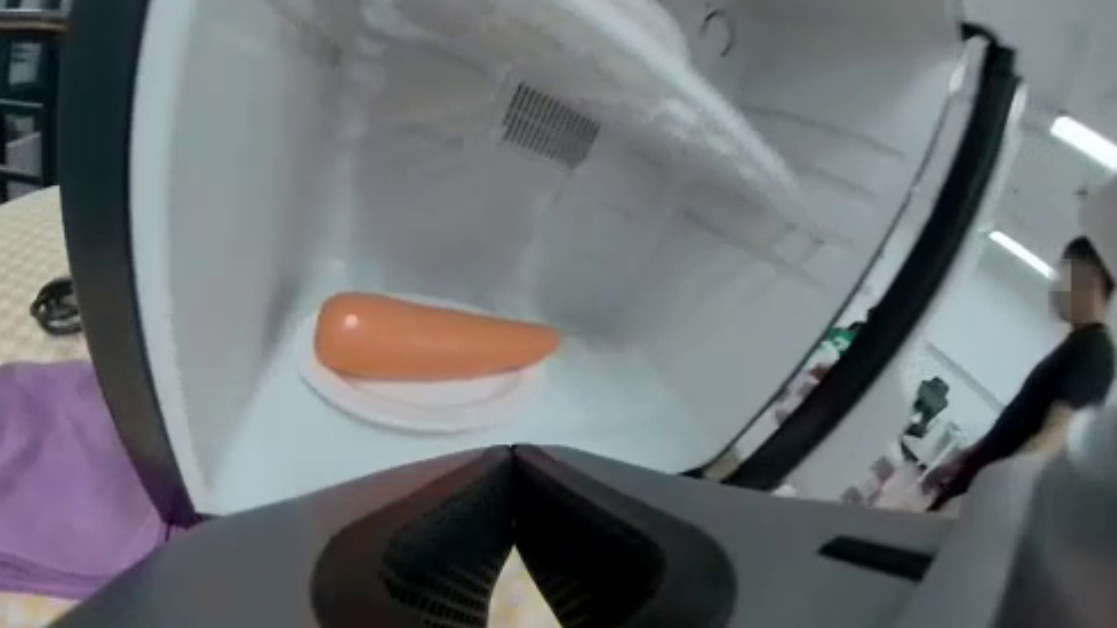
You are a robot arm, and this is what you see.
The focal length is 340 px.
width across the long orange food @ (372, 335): 4 centimeters
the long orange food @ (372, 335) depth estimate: 18 centimeters
